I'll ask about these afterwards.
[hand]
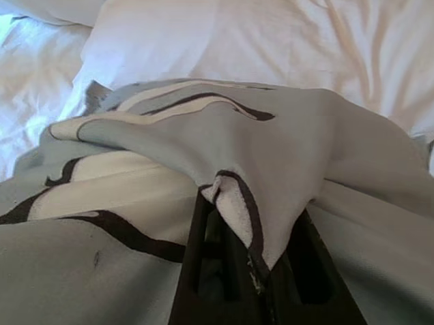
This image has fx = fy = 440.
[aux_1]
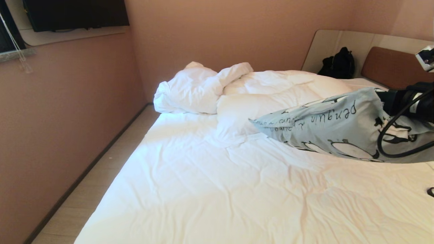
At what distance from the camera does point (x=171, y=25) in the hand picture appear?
28.8 inches.
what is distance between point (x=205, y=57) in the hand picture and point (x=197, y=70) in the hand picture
1.0 inches.
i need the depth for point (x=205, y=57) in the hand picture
27.9 inches.
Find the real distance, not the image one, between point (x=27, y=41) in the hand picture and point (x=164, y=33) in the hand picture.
16.7 inches.
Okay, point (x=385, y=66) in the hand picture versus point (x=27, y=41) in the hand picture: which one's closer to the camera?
Point (x=385, y=66) in the hand picture.
